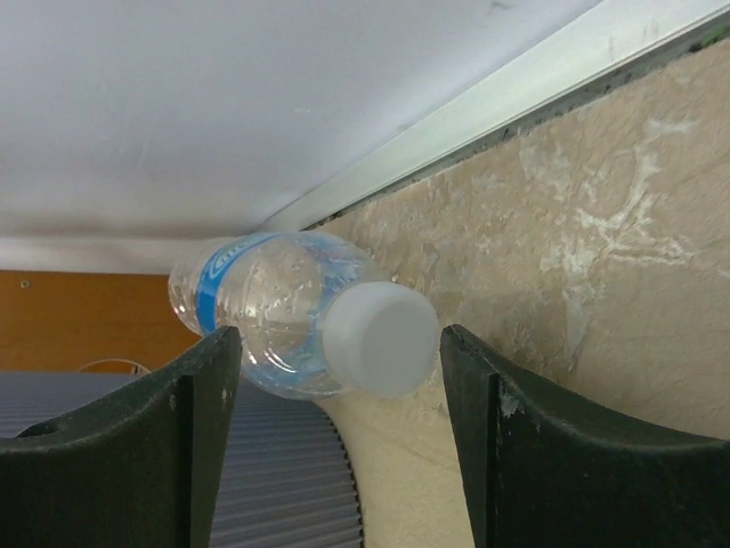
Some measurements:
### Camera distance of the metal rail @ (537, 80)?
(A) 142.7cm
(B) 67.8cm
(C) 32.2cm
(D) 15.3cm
(D) 15.3cm

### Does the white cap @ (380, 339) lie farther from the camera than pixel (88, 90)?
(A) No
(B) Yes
(A) No

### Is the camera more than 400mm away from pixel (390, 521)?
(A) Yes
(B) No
(B) No

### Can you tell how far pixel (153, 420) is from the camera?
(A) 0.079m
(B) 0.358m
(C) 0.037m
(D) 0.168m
(A) 0.079m

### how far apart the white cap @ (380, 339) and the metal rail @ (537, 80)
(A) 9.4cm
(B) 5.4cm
(A) 9.4cm

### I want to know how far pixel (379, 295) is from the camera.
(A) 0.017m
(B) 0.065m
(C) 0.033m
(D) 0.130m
(D) 0.130m

